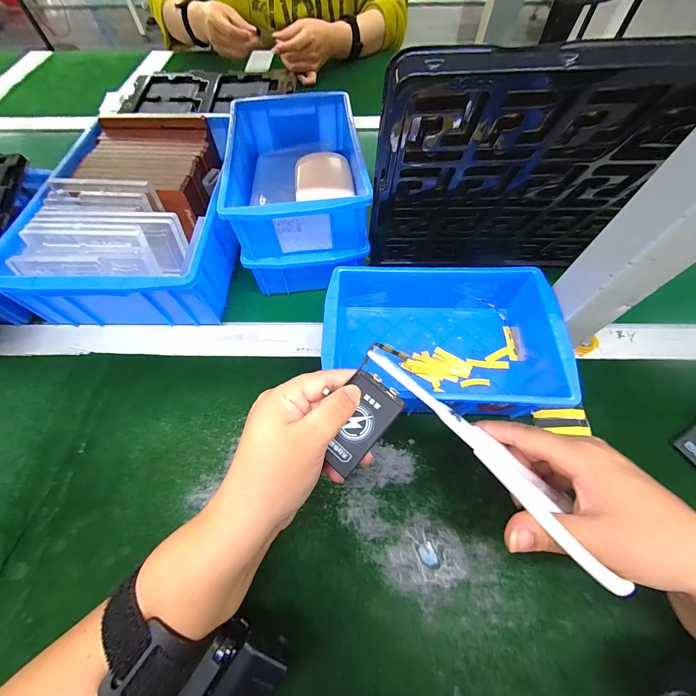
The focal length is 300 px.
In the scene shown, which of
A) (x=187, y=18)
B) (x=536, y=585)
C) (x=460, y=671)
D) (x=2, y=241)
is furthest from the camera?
(x=187, y=18)

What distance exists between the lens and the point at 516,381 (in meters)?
0.30

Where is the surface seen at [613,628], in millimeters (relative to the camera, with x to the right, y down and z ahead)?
(186, 197, 214)

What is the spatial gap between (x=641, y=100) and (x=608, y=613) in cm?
33.0

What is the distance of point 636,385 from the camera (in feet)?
1.00

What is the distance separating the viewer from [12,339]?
344 millimetres

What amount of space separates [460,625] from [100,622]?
0.22 metres

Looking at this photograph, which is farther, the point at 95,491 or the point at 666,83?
the point at 95,491

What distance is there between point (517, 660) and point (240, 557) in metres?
0.21

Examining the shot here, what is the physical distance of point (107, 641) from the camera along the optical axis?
0.492 feet

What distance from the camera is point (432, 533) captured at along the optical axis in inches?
9.62

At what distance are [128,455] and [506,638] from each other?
33.0 cm

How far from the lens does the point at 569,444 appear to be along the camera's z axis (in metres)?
0.19

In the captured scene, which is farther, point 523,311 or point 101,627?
point 523,311

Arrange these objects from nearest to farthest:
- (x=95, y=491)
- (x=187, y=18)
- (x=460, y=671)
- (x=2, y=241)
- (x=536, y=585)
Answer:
(x=460, y=671) → (x=536, y=585) → (x=95, y=491) → (x=2, y=241) → (x=187, y=18)

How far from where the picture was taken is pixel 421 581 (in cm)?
22.9

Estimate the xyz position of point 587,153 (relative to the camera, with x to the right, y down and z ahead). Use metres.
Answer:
(0.158, -0.129, 0.202)

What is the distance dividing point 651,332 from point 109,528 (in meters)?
0.55

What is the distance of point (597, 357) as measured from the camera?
0.31m

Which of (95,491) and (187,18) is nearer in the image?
(95,491)

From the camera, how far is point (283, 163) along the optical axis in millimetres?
382

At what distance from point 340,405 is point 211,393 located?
17.0 cm

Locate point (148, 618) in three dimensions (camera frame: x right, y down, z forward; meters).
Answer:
(-0.101, 0.137, 0.154)
